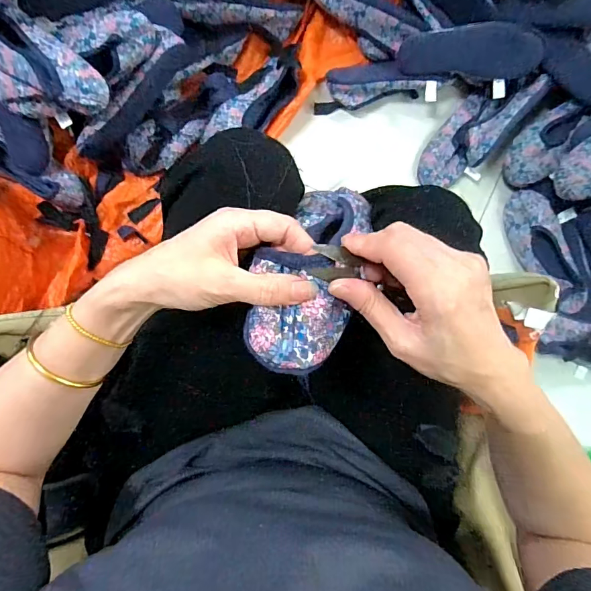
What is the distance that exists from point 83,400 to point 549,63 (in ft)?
3.182

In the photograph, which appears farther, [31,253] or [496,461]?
[31,253]

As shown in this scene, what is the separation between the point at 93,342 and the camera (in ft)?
0.970

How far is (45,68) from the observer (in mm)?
570

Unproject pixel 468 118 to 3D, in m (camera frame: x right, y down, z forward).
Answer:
(0.354, -0.362, 0.849)

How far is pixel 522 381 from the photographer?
0.889ft

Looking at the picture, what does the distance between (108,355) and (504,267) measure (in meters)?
0.835

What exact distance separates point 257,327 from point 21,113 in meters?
0.648

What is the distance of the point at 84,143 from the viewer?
0.709 metres

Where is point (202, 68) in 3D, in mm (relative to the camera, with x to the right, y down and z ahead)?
(-172, -422, 770)

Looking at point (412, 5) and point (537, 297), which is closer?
point (537, 297)

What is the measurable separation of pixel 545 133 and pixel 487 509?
0.740 m

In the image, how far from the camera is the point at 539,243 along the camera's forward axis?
0.844m

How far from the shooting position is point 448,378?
262 mm

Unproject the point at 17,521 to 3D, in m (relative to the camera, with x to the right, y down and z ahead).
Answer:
(-0.194, 0.158, 0.293)

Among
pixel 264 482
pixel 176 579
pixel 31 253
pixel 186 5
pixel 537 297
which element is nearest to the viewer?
pixel 176 579

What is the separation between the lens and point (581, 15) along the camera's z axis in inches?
29.73

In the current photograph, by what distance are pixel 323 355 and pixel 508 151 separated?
0.786 m

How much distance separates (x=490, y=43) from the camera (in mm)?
793

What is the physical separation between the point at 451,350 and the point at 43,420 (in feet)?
0.956

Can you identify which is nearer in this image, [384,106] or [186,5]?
[186,5]

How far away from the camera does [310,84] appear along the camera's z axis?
78.1cm

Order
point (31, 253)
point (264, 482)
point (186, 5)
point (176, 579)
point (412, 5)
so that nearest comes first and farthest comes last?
point (176, 579), point (264, 482), point (186, 5), point (31, 253), point (412, 5)
